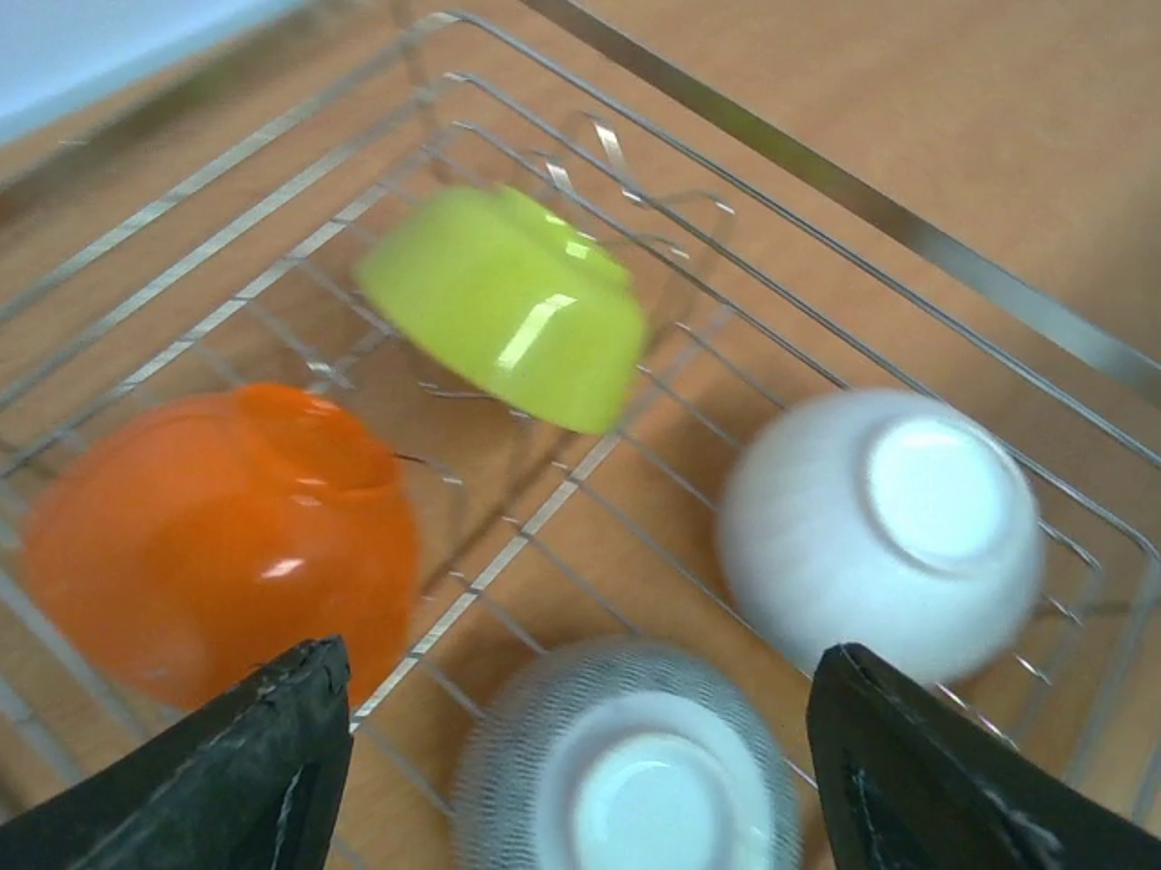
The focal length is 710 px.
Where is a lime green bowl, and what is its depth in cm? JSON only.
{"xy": [485, 280], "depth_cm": 22.7}
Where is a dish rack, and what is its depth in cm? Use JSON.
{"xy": [187, 270], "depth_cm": 34.8}
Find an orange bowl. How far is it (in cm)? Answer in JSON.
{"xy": [236, 526], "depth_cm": 18.6}
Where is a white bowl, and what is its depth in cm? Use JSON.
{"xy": [877, 517], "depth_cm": 22.6}
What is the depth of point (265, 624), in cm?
18.2
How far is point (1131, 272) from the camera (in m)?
0.40
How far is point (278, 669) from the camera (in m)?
0.08
